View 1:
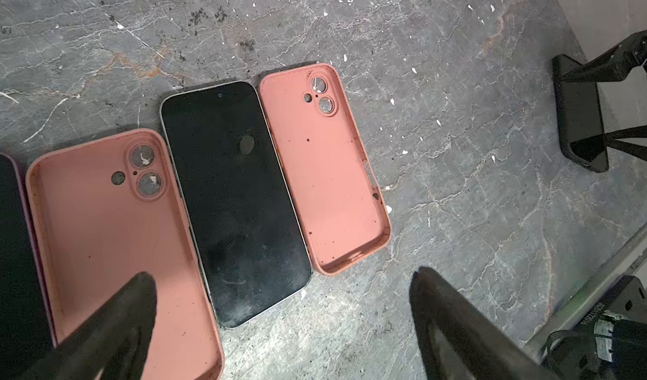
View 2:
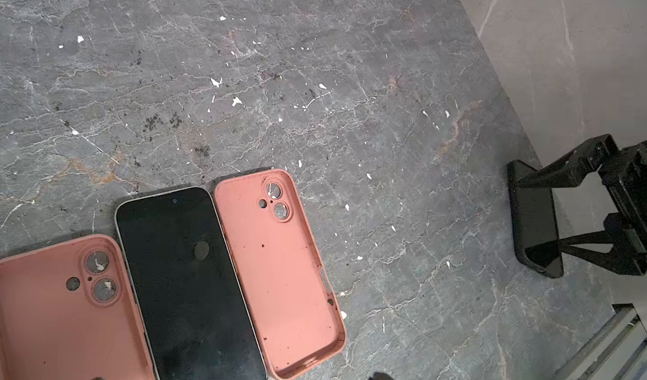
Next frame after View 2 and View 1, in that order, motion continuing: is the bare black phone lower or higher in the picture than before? higher
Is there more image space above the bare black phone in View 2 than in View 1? yes
